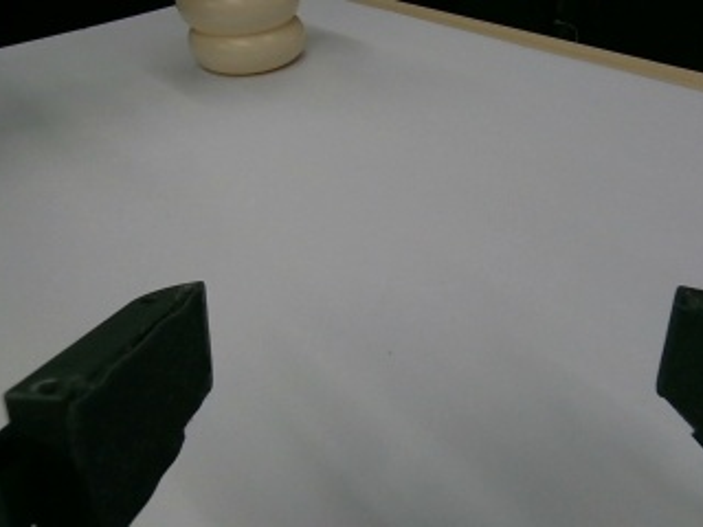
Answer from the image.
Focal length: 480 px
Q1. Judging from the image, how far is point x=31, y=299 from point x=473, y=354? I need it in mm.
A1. 207

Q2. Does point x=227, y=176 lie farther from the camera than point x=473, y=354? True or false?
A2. True.

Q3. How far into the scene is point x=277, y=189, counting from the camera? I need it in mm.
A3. 288

